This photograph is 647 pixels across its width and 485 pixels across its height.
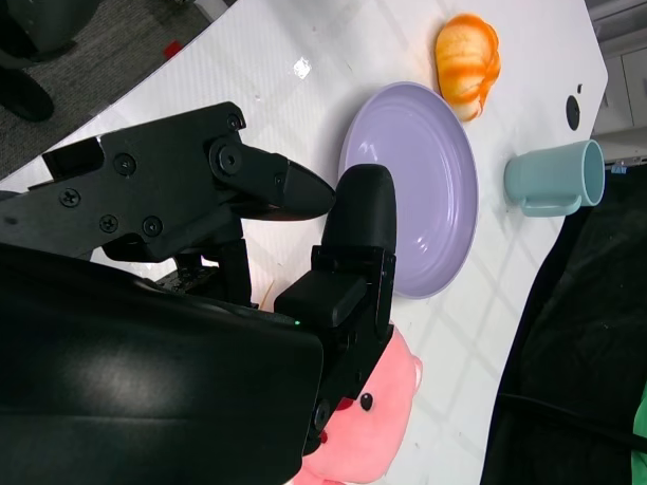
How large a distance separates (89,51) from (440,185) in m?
0.801

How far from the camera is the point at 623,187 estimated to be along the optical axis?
2.975 feet

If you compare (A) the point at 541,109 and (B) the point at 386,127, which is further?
(A) the point at 541,109

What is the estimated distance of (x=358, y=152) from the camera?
36.6cm

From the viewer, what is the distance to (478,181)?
511 millimetres

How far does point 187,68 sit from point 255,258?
0.439ft

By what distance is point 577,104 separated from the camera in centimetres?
70.8

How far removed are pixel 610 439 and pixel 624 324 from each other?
210mm

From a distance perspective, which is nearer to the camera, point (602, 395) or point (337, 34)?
point (337, 34)

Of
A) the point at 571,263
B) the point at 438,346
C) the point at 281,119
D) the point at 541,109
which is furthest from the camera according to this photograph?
the point at 571,263

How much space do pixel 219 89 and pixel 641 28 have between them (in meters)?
1.989

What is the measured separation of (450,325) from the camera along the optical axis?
0.462 m

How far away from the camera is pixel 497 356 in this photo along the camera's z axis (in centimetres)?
53.1

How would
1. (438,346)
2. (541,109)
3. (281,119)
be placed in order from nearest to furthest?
(281,119), (438,346), (541,109)

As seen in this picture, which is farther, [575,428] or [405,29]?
[575,428]

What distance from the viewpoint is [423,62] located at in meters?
0.437

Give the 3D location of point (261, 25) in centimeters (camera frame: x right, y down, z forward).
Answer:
(-4.6, -16.1, 31.1)

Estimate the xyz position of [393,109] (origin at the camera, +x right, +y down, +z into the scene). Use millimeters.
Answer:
(66, -126, 394)

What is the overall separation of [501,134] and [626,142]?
145.4 cm

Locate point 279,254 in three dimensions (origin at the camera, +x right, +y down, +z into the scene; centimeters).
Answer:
(-3.3, 0.9, 31.3)

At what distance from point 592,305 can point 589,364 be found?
118 mm

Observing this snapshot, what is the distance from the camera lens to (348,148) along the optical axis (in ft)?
1.106

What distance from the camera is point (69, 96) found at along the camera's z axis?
83.3cm
